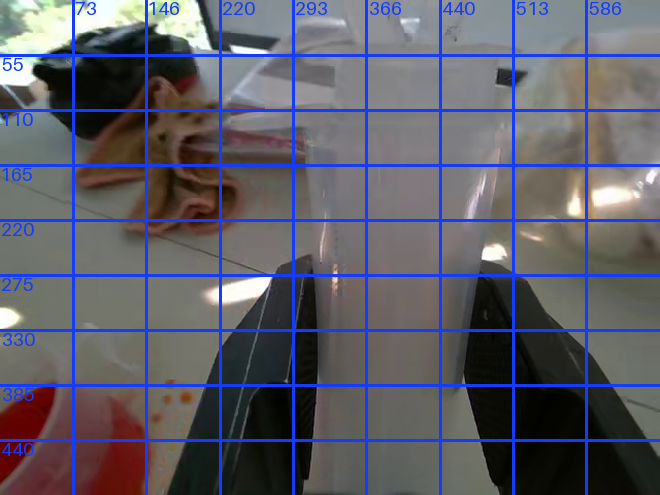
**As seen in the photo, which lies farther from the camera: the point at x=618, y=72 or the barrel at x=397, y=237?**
the point at x=618, y=72

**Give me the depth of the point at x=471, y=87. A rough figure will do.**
7cm

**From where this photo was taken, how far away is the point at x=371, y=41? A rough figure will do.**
7cm

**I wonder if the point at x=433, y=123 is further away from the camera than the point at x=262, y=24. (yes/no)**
no

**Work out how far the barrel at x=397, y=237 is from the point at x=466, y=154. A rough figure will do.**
2cm

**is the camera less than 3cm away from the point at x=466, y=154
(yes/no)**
no

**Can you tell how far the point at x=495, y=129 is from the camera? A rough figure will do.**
7cm

